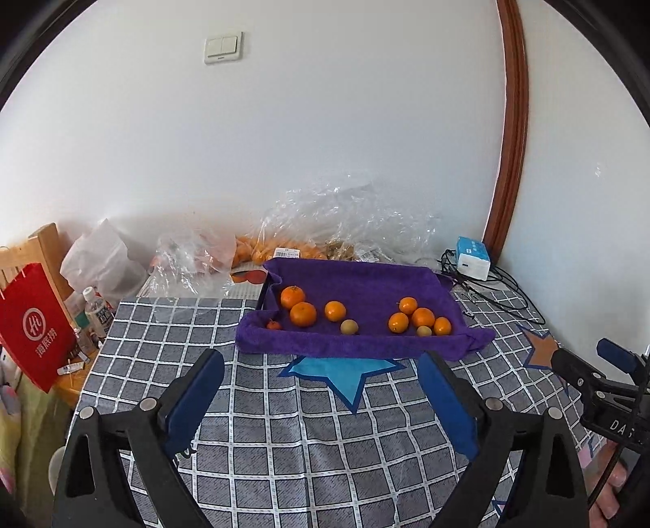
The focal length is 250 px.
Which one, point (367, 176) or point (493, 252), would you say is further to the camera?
point (493, 252)

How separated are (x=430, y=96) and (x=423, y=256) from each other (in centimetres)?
42.6

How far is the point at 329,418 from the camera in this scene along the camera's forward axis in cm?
26.2

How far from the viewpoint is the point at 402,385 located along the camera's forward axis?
1.006ft

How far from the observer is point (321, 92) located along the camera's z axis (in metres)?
0.444

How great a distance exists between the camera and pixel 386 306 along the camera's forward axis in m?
0.438

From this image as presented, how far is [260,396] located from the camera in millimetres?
281

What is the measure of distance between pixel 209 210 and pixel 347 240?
0.347 meters

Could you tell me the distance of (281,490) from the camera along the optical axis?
7.15 inches

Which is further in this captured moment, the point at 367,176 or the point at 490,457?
the point at 367,176

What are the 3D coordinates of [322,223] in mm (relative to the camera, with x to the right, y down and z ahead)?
(2, -136, 570)

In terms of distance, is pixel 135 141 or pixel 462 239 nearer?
pixel 135 141

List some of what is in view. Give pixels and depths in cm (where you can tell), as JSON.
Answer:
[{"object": "small yellowish fruit", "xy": [423, 330], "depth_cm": 36.6}, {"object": "red paper bag", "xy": [32, 325]}, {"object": "bottle", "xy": [98, 312]}, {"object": "tiny red fruit", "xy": [273, 323], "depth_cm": 36.1}, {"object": "blue-and-white tissue pack", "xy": [471, 258], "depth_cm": 53.9}, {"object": "purple towel", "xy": [365, 284], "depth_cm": 49.6}]

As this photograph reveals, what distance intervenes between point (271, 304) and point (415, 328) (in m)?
0.244

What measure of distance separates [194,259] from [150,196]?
27.5cm

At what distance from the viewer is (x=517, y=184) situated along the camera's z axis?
20.89 inches

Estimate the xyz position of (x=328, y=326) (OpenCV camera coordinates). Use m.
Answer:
(0.011, 0.071, 0.389)

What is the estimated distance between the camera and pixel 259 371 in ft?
1.033
